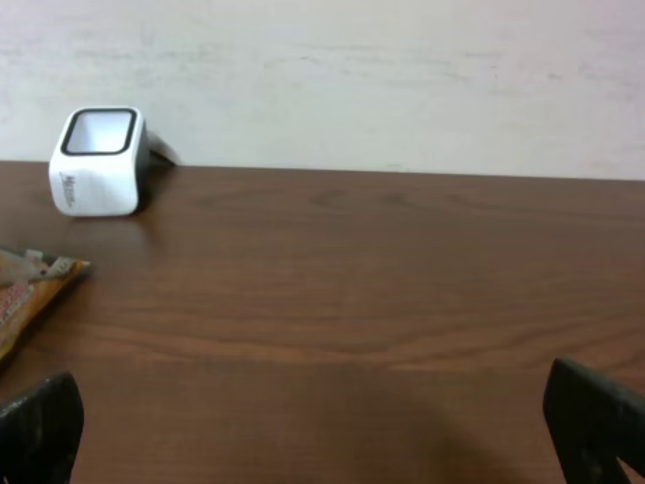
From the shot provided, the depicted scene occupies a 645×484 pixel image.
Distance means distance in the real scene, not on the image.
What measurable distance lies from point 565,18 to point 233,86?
1.276ft

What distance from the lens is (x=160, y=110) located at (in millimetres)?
568

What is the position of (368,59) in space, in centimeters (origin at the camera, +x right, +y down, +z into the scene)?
(5.3, -21.5, 53.9)

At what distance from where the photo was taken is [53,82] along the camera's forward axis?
54.9 centimetres

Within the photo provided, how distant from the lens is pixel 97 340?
0.324 metres

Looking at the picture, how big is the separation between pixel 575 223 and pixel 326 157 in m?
0.303

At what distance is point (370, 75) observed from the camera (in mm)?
549

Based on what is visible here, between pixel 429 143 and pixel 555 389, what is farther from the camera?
pixel 429 143

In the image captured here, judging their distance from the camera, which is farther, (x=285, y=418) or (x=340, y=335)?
(x=340, y=335)

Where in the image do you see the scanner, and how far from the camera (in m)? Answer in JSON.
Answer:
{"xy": [98, 162], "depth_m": 0.453}

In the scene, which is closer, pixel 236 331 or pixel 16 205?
pixel 236 331

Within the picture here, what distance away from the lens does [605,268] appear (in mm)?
430

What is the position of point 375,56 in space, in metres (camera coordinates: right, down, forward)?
(0.062, -0.218, 0.538)

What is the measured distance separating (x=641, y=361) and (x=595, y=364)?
0.036 m

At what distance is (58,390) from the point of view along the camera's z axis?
8.4cm

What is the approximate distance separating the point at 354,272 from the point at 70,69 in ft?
1.421

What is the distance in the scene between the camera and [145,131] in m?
0.510

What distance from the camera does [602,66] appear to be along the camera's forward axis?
54.6 cm
